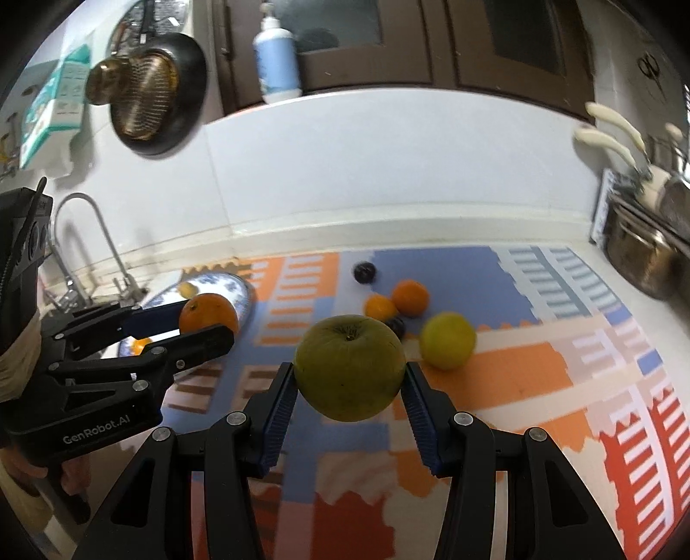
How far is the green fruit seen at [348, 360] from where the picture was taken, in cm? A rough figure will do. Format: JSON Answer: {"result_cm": 10}
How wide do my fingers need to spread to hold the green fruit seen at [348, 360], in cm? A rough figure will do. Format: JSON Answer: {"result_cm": 5}
